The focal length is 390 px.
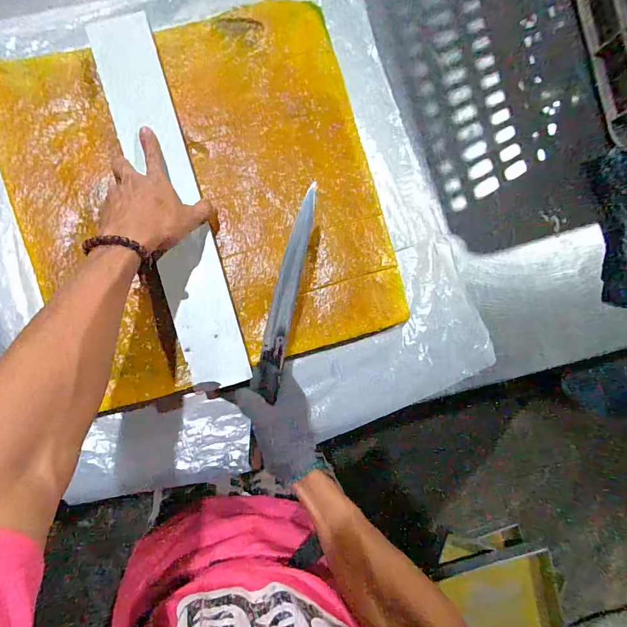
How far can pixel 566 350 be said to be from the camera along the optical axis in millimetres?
583

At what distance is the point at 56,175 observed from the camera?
1.463ft

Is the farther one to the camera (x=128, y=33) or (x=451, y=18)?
(x=451, y=18)

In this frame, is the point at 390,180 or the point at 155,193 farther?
the point at 390,180

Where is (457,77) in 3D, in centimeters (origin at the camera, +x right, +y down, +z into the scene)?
(19.6, -32.6, 57.2)

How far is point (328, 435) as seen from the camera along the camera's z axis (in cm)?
49.9

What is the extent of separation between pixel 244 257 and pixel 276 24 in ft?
0.973

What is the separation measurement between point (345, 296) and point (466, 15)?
42.4 cm

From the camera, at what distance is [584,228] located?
0.603 m

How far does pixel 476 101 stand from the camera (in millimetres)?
574

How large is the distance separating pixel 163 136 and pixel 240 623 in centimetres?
49.1

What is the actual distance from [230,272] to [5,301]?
11.17 inches

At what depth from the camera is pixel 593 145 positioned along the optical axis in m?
0.618

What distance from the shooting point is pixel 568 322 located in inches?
23.20

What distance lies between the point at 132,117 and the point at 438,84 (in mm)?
411

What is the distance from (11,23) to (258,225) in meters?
0.379

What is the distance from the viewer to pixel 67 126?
1.488 ft

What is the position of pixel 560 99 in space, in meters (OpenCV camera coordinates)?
(0.354, -0.307, 0.604)

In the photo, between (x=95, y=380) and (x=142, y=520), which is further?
(x=142, y=520)

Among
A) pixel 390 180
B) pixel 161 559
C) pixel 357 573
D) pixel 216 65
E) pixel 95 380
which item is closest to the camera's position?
pixel 95 380

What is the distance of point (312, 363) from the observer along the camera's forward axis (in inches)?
20.22

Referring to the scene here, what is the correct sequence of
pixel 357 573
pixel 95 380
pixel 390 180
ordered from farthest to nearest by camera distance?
pixel 390 180 > pixel 357 573 > pixel 95 380

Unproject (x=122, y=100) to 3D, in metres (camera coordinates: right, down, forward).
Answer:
(-0.224, -0.247, 0.450)
